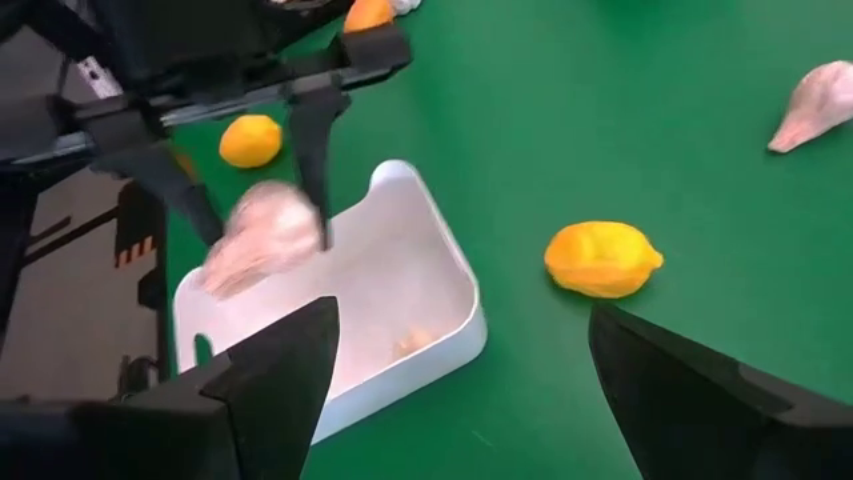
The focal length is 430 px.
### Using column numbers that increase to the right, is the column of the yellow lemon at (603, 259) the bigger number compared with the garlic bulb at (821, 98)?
No.

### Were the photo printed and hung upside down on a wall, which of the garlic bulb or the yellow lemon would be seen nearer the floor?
The garlic bulb.

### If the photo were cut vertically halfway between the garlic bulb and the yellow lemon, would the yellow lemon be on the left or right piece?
Left.

